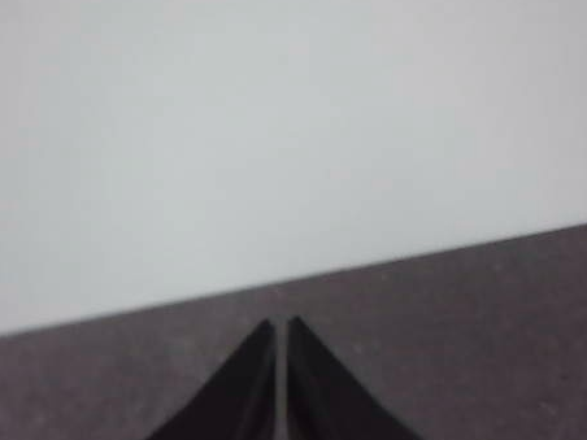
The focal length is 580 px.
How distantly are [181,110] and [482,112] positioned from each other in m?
0.372

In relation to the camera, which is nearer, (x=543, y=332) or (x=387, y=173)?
(x=543, y=332)

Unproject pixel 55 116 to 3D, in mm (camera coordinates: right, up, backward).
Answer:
(-305, 133, -739)

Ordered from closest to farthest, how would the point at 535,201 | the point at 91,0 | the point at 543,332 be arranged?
1. the point at 543,332
2. the point at 91,0
3. the point at 535,201

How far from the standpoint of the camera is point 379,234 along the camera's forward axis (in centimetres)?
77.8

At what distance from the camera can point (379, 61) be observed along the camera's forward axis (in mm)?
701

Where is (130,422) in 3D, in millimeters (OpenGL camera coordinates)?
(-164, -204, -595)

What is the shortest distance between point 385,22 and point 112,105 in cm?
35.1

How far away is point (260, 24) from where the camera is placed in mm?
691

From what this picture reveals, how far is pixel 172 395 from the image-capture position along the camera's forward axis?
621mm

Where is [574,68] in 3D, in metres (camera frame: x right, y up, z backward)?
(0.331, 0.179, -0.696)

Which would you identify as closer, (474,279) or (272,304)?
(474,279)

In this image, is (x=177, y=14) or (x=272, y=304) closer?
(x=177, y=14)

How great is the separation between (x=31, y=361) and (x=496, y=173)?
2.118 feet

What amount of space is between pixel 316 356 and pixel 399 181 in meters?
0.665

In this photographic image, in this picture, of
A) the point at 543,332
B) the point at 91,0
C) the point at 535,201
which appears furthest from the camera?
the point at 535,201

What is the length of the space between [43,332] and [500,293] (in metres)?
0.622

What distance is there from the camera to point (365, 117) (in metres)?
0.725

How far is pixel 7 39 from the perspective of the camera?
70.8 centimetres

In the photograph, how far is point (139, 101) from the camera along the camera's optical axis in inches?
28.69

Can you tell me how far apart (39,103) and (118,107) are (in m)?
0.102

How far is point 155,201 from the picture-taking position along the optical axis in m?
0.775

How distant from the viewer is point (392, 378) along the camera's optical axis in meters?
0.564
